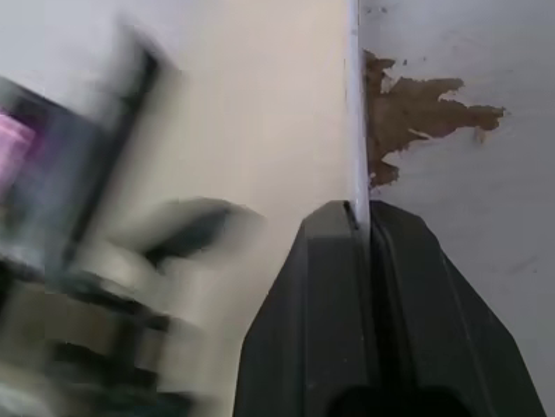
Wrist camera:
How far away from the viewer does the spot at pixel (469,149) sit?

4.5 inches

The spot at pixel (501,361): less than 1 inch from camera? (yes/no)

no

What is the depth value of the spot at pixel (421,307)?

2.6 inches

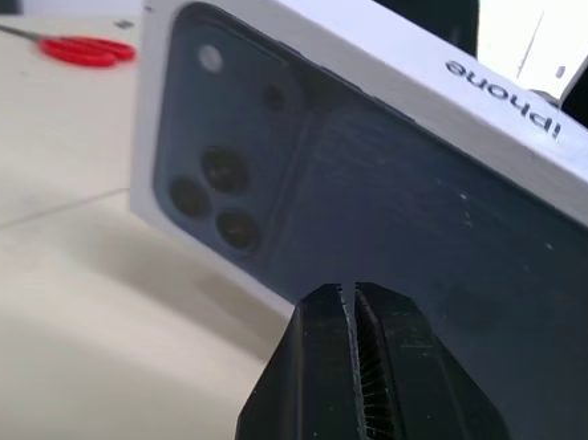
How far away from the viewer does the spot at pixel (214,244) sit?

7.1 inches

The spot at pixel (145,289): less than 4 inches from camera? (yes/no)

no

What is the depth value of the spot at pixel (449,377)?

2.5 inches

